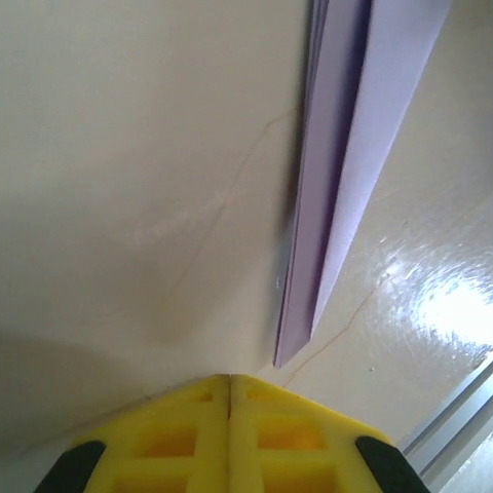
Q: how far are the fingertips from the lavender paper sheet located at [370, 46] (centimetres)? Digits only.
8.6
